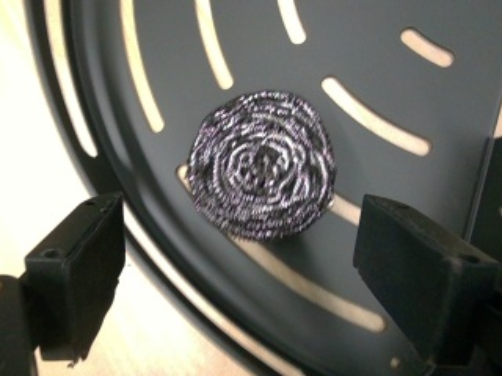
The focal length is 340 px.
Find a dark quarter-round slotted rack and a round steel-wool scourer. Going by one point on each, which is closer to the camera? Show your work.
Dark quarter-round slotted rack: pixel (168, 57), depth: about 17.4 cm
Round steel-wool scourer: pixel (270, 144), depth: about 13.0 cm
Compare the depths: 13.0 < 17.4
Closer to the camera: round steel-wool scourer
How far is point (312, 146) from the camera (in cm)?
12.9
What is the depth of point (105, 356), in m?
0.17
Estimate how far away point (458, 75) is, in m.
0.15
